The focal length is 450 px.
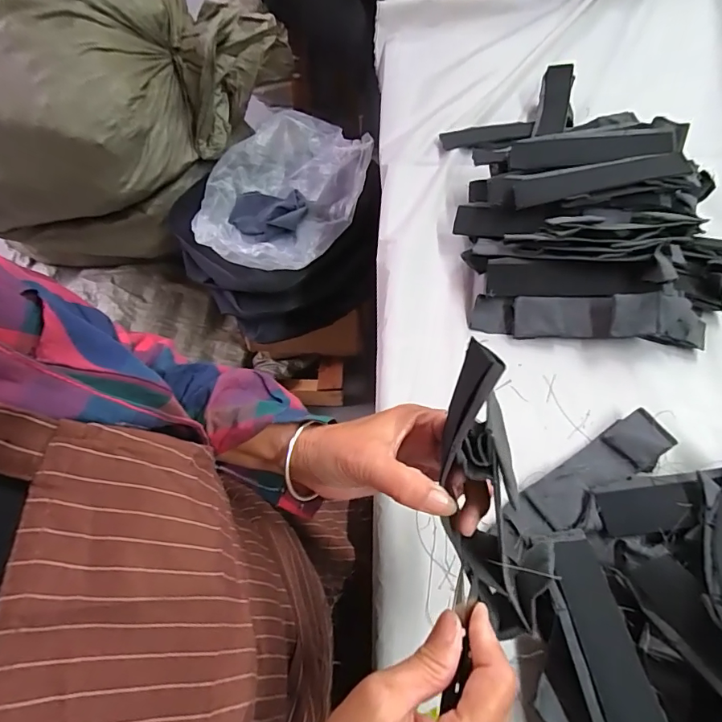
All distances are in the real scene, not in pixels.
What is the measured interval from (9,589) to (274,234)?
0.883 m

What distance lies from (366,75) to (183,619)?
142.8 cm

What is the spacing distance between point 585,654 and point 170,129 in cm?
118.3

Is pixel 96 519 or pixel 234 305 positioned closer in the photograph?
pixel 96 519

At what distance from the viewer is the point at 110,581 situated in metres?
0.186

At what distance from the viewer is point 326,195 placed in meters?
1.017

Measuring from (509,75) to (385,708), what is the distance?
92.3 centimetres

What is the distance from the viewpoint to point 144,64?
38.38 inches

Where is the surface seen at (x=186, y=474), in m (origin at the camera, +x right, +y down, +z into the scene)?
(-0.091, 0.059, 0.233)

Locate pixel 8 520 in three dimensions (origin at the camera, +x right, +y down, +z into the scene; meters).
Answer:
(-0.131, 0.059, 0.167)

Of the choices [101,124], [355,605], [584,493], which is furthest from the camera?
[101,124]

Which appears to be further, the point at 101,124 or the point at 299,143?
the point at 299,143

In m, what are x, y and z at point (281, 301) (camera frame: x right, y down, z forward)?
(-0.166, -0.125, 0.941)

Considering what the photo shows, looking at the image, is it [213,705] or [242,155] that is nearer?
[213,705]

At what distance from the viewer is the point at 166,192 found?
43.85 inches

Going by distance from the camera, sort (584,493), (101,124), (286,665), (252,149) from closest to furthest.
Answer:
(286,665) → (584,493) → (101,124) → (252,149)

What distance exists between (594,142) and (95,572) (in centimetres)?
63.5

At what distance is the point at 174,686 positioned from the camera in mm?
198

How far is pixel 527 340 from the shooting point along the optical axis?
1.700 ft

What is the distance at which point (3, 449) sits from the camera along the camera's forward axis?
16.9 centimetres

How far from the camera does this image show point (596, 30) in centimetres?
85.7

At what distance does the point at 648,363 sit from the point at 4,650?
0.564m

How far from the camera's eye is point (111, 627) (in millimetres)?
185
